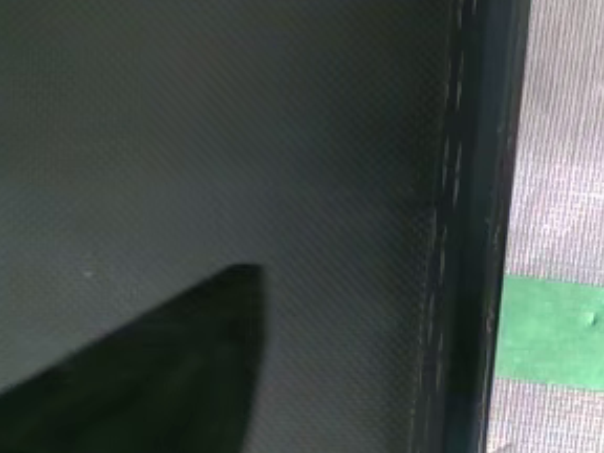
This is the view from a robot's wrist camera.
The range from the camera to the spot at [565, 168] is 14.1 cm.
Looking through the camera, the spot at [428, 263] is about 14.5 cm away.
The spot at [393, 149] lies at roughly 14.4 cm from the camera.
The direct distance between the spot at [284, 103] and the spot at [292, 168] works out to 1.2 cm.
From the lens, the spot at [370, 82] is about 14.3 cm away.
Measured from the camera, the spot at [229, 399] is 9.2 cm away.
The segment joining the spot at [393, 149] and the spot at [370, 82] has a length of 1.3 cm.
